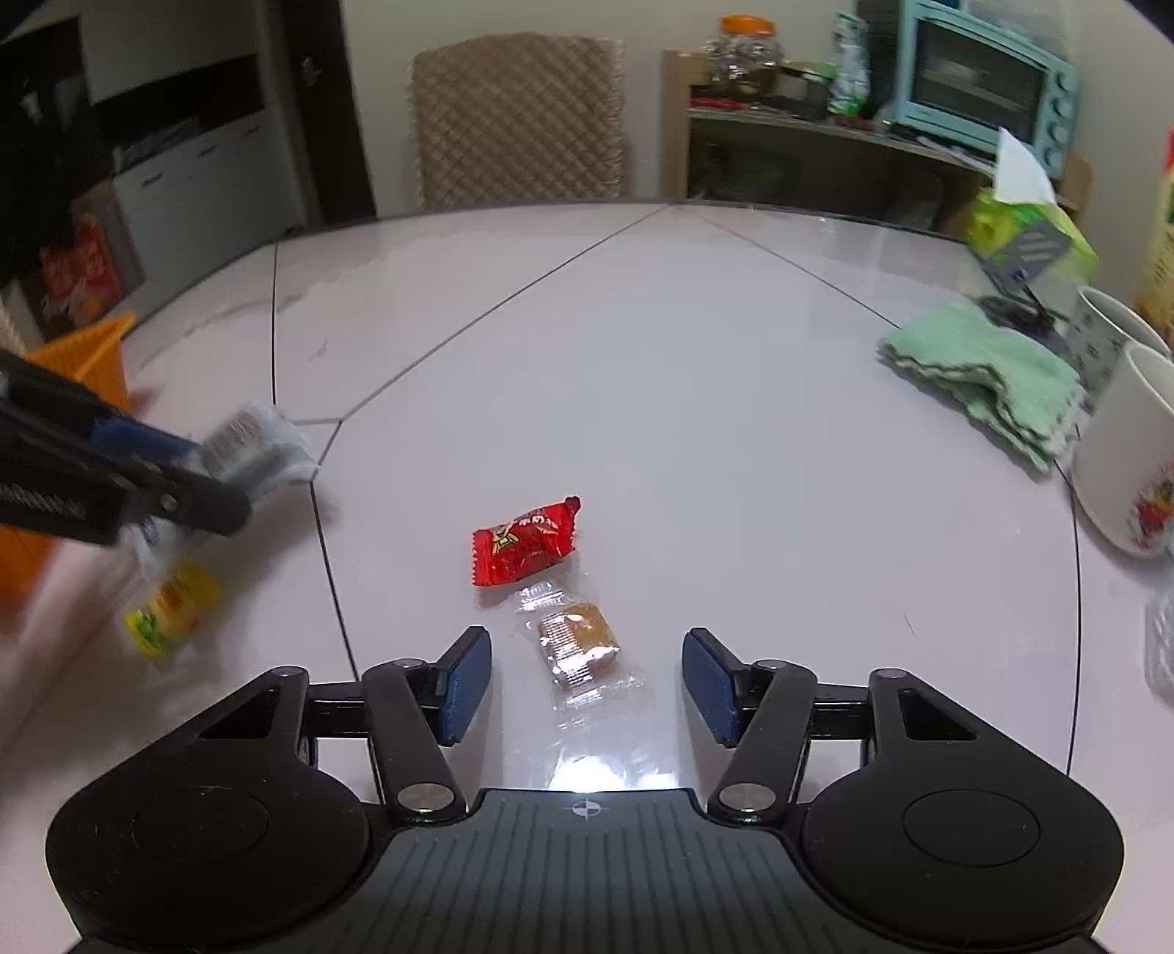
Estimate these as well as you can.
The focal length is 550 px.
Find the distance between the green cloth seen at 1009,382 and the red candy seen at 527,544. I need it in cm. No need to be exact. 26 cm
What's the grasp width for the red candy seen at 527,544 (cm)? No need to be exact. 2 cm
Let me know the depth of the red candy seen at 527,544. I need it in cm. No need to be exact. 19 cm
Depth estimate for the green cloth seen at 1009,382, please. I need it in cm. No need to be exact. 22 cm
